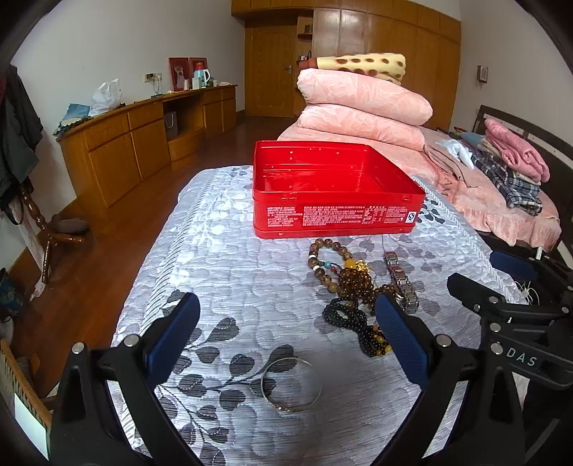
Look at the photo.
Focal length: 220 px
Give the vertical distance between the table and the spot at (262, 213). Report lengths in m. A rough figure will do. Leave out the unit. 0.04
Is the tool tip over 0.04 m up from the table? Yep
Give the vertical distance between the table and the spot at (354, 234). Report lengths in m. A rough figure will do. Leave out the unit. 0.00
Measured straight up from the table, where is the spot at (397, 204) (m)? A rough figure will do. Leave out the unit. 0.05
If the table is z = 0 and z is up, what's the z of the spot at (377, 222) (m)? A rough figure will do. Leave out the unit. 0.02
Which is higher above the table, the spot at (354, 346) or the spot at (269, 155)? spot at (269, 155)
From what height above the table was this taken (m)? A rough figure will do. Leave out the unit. 0.19
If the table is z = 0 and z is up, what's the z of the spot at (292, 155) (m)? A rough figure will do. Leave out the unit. 0.03
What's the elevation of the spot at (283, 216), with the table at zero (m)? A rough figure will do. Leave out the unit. 0.03
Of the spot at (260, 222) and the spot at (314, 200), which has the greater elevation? spot at (314, 200)
